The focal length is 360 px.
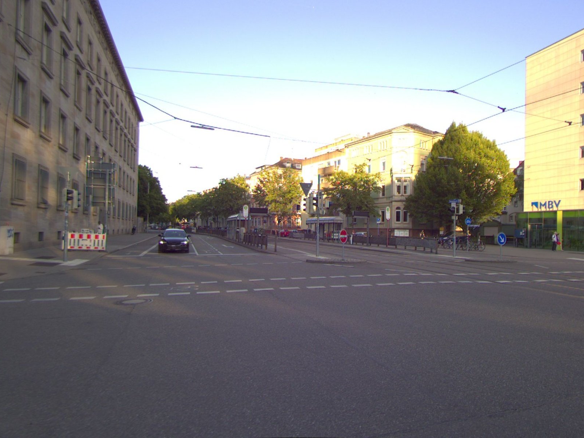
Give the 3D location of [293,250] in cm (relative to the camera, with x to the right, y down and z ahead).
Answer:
(9, 183, 2202)

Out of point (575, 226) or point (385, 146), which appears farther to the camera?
point (385, 146)

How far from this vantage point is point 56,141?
80.7 ft

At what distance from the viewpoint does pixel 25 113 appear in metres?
19.8

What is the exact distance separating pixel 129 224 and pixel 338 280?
5600cm

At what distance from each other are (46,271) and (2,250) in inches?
269

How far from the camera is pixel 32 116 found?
20.8 metres

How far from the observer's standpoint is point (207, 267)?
13.4m

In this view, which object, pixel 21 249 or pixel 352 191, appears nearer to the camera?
pixel 21 249

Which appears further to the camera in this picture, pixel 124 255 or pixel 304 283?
pixel 124 255

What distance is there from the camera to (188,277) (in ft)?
36.0

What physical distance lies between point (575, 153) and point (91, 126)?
49.0m

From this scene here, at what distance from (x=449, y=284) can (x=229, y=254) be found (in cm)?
1200

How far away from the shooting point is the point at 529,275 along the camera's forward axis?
11926 millimetres

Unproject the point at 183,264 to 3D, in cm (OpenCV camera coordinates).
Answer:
(-423, 172, 1421)

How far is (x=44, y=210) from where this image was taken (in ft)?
75.1

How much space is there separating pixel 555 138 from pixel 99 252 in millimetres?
46074

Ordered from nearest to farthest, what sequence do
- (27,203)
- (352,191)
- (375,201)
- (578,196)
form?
(27,203)
(578,196)
(352,191)
(375,201)

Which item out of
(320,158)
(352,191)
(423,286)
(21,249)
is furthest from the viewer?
(320,158)

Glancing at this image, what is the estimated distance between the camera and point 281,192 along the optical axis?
249ft

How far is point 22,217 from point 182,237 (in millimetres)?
8260

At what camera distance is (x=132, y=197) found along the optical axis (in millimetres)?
61974

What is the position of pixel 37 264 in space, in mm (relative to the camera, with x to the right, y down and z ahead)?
(-9391, 1616, 13584)
